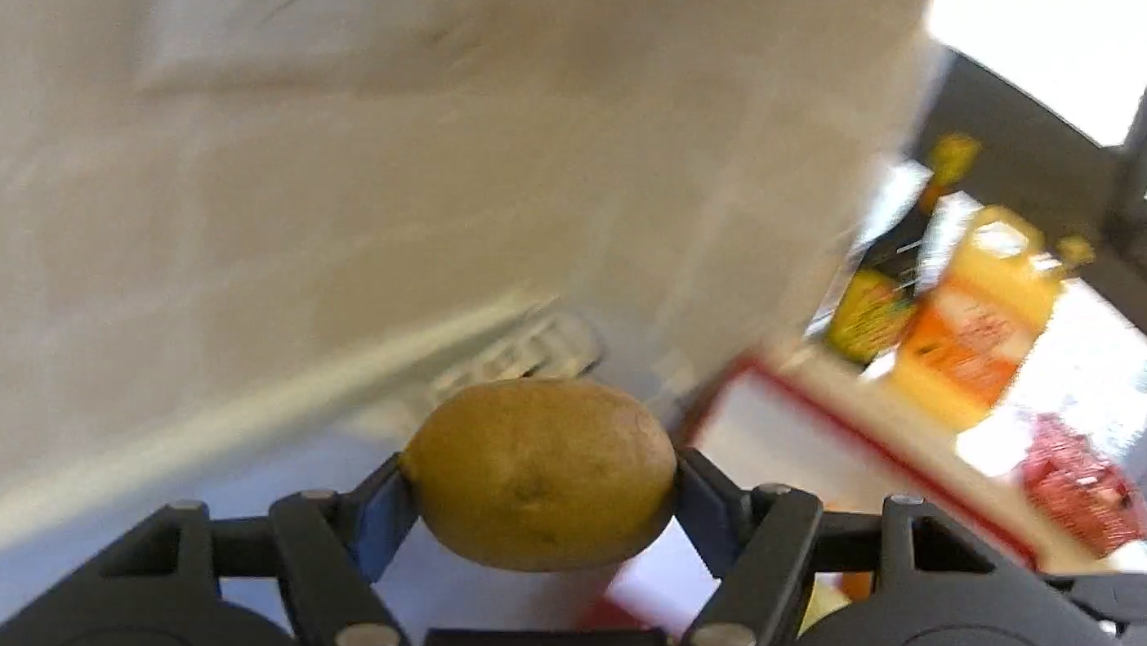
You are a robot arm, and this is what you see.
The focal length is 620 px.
### Suppose a depth sensor read the orange jug as exactly as far away as the kiwi, and the reading for the kiwi was accurate. Was the reading for the orange jug too high or too low?
Too low

### Would a hand coming straight in from the left edge of the frame pass the dark bottle at pixel (894, 244)'s horizontal position before reaching the kiwi's?
No

### If you stood opposite the camera facing the lens, which side is the dark bottle at pixel (894, 244) on, right or left?
Left

### Sweeping your eyes across this photo in one direction, from which side, left or right, should you start so that the orange jug is seen before the kiwi?
Right

### Printing this photo line by line beginning at the top, would the dark bottle at pixel (894, 244) start printing earlier than the kiwi?
Yes

### If someone wrongly assumed the orange jug and the kiwi were equally far from the camera, would they overestimate or underestimate how big the orange jug is compared with the kiwi?
Underestimate

